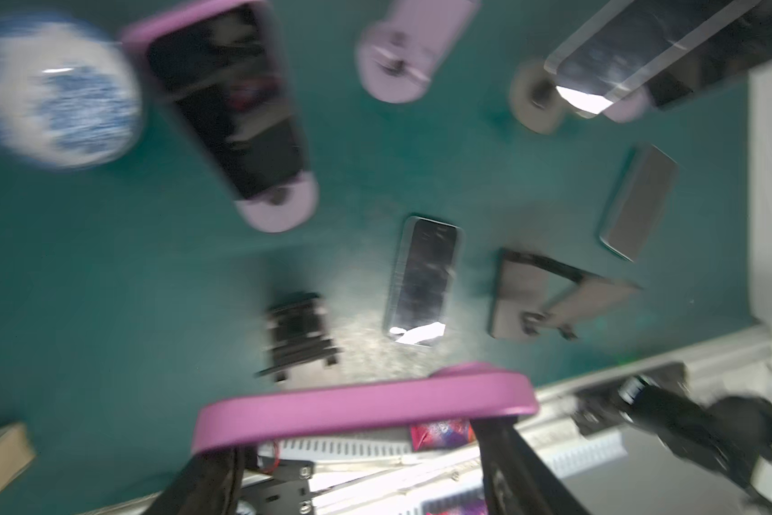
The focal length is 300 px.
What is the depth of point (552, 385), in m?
0.437
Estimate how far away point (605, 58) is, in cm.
30.9
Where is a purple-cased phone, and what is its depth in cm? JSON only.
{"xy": [205, 48], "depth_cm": 15.8}
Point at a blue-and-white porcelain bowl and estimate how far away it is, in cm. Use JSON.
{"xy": [50, 85], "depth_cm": 27.5}
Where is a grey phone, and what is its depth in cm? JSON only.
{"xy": [634, 214], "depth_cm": 43.5}
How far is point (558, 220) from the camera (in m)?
0.416
